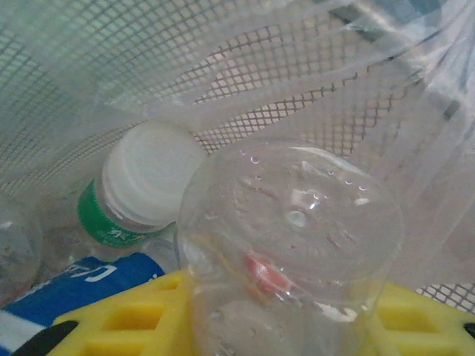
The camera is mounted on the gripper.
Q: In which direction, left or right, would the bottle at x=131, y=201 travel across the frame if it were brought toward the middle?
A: Right
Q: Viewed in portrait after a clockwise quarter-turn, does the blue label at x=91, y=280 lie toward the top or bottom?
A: Top
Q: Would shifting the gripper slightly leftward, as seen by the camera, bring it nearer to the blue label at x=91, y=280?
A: Yes
